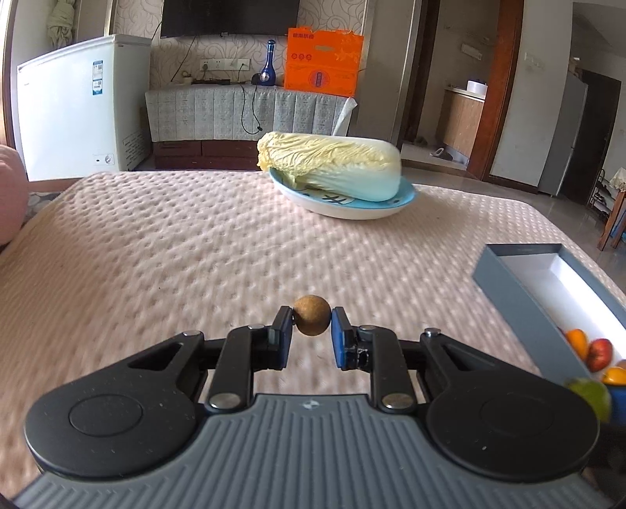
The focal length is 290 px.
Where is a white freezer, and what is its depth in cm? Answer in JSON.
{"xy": [78, 106], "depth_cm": 107.9}
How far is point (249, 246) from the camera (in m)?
0.285
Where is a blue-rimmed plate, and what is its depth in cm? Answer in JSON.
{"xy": [352, 208], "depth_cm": 32.1}
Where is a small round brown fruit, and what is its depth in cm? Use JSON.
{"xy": [312, 320], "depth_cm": 14.1}
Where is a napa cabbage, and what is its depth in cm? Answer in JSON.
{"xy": [333, 165], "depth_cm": 35.6}
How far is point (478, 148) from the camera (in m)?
2.336
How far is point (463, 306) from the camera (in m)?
0.244
